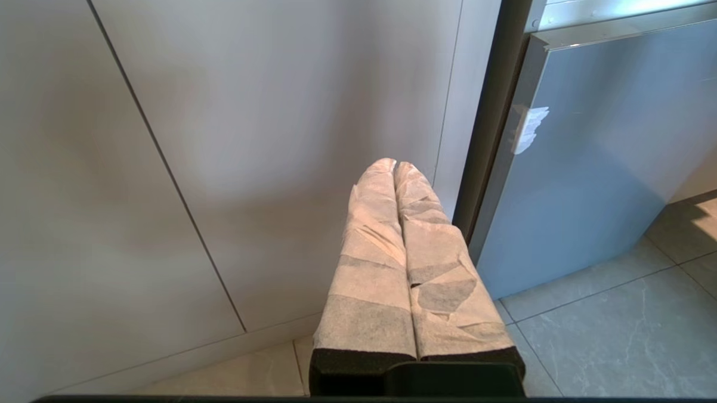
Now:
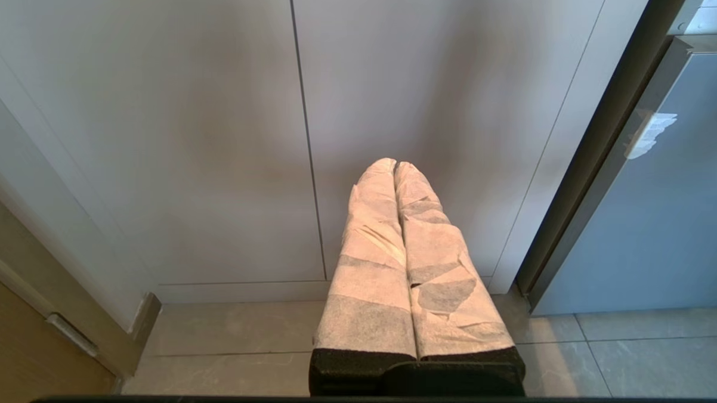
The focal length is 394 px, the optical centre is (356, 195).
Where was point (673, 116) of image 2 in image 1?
[545, 109]
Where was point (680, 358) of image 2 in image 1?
[594, 315]
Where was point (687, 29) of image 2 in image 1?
[540, 25]
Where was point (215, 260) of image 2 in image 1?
[106, 348]
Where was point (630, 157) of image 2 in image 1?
[516, 152]
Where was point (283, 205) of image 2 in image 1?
[172, 272]
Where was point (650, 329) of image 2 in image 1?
[565, 295]
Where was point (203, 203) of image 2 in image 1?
[70, 293]
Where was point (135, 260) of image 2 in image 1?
out of view
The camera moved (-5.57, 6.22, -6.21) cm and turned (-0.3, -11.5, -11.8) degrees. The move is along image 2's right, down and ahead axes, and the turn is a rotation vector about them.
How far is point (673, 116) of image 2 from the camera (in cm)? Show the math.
Match in image 1: (545, 109)
Lens distortion: small
Without the rotation = (545, 109) rotated by (0.3, 11.5, 11.8) degrees = (671, 150)
Shift in y = 150 - 116 = 34 px
Pixels from centre = 150 - 195 = -45 px
Depth = (focal length × move down - pixels from centre × move ahead) / shift = (394 × 6.22 - (-45) × (-6.21)) / 34 = (2450.68 - 279.45) / 34 = 2171.23 / 34 = 63.9 cm
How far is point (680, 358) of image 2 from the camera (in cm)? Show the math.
Match in image 1: (594, 315)
Lens distortion: small
Without the rotation = (594, 315) rotated by (0.3, 11.5, 11.8) degrees = (681, 393)
Shift in y = 393 - 358 = 35 px
Pixels from centre = 393 - 195 = 198 px
Depth = (focal length × move down - pixels from centre × move ahead) / shift = (394 × 6.22 - 198 × (-6.21)) / 35 = (2450.68 - (-1229.58)) / 35 = 3680.26 / 35 = 105.2 cm
